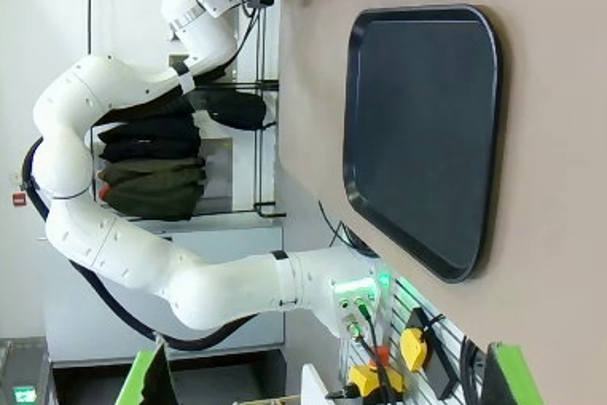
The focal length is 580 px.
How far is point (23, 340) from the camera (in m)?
4.421
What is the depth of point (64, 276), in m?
4.091
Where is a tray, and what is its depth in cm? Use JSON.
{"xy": [426, 64], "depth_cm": 58.4}
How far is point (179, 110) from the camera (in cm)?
399.5
